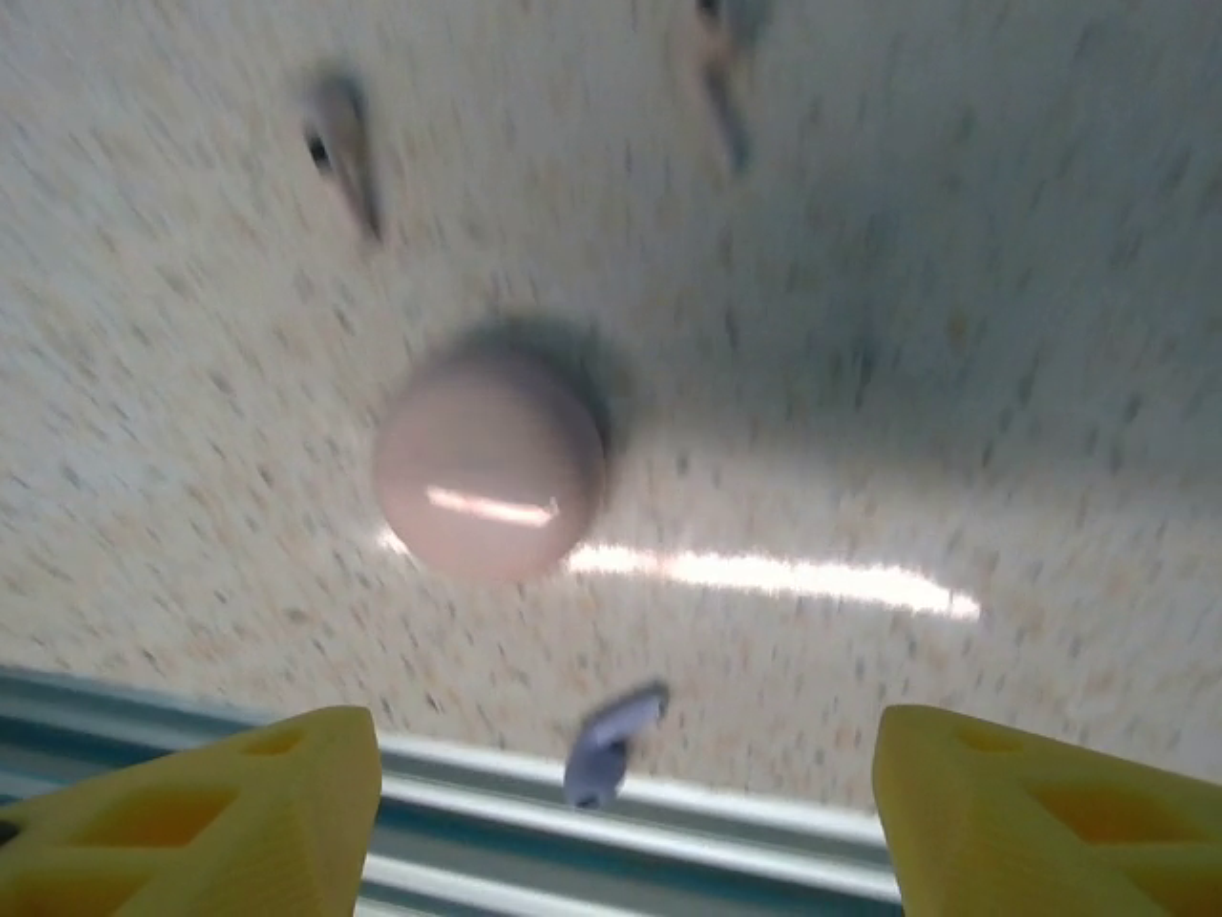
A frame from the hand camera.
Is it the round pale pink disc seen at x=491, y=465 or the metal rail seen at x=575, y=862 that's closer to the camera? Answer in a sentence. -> Between the round pale pink disc seen at x=491, y=465 and the metal rail seen at x=575, y=862, the one that comes first in depth is the round pale pink disc.
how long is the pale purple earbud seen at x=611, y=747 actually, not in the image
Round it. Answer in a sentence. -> Tip to tip, the pale purple earbud seen at x=611, y=747 measures about 3 centimetres.
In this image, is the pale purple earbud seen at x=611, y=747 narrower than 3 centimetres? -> yes
